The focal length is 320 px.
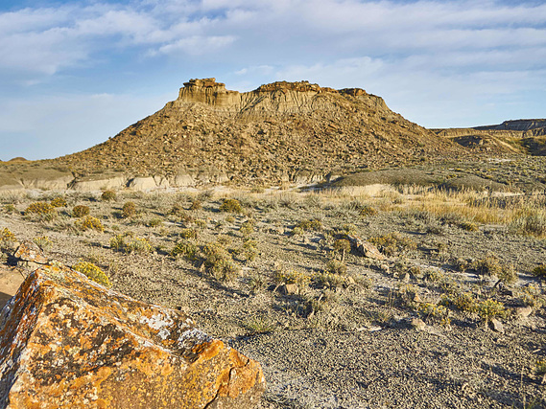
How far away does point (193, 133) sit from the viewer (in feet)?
145

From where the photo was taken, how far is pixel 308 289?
6.35 meters

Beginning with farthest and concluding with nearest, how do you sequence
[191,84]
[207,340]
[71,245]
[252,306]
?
[191,84] > [71,245] > [252,306] > [207,340]

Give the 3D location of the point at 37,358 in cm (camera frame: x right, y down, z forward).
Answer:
(-155, 102, 210)

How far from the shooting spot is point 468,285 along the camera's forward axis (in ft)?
22.9

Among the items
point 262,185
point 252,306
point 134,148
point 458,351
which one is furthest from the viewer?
point 134,148

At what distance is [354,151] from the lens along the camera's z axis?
1698 inches

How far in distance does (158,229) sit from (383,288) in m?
7.53

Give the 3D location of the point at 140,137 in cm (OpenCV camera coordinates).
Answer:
(-1814, -920, 4385)

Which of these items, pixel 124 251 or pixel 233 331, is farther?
pixel 124 251

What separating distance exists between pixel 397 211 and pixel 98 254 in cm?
1292

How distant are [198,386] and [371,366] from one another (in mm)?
2365

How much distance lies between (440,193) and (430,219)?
434 inches

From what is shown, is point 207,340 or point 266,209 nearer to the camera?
point 207,340

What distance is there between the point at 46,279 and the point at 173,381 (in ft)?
4.24

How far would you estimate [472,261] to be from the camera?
8.17m

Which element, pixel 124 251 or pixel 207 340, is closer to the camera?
pixel 207 340

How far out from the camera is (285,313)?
543 centimetres

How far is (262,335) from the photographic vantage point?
15.2ft

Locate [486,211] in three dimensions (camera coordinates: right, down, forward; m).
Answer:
(9.34, 0.29, 14.26)

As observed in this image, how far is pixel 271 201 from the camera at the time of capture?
18501mm

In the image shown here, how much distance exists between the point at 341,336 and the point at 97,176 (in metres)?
31.7

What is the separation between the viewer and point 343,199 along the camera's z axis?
20.9 metres
